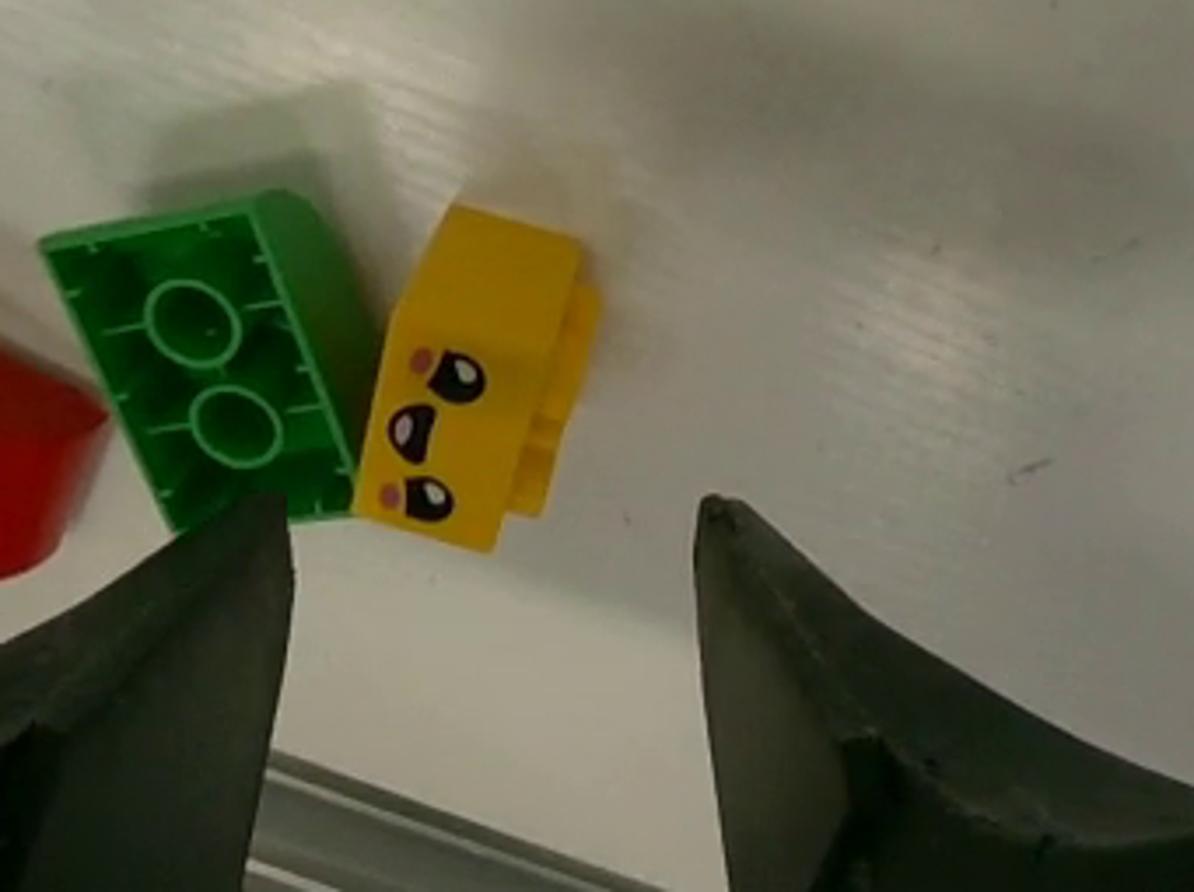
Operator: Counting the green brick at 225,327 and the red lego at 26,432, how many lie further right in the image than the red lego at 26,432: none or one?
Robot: One
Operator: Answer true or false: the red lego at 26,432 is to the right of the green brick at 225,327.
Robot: False
